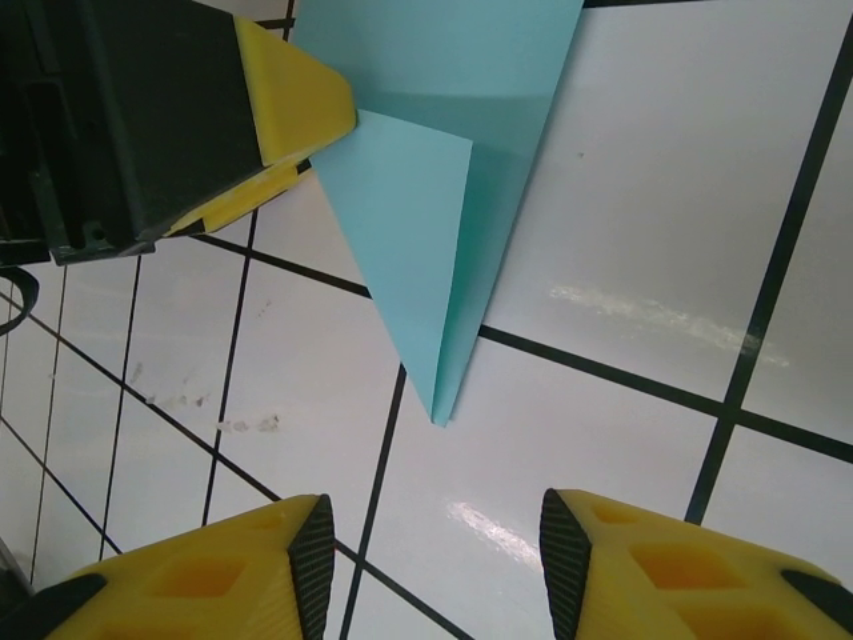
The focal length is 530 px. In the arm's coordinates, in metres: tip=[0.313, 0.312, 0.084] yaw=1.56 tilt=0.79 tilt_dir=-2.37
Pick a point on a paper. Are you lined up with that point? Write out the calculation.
Paper: pixel (469, 70)
Going straight down, the gripper lands at: (582, 456)
Gap right in the image ≈ -0.029 m
Gap up in the image ≈ 0.122 m
Image right, in the arm's axes = (cos(yaw), sin(yaw)) = (cos(1.56), sin(1.56)) = (0.011, 1.000)
Image up, in the arm's axes = (-sin(yaw), cos(yaw)) = (-1.000, 0.011)
Move = gap right × image right + gap up × image up = -0.029 × (0.011, 1.000) + 0.122 × (-1.000, 0.011) = (-0.122, -0.028) m
New position = tip + move = (0.313, 0.312) + (-0.122, -0.028) = (0.191, 0.284) m
Distance to move = √((-0.122)² + (-0.028)²) = 0.125 m
Lined up (within 0.02 m)? 0.125 ≥ 0.02, so no
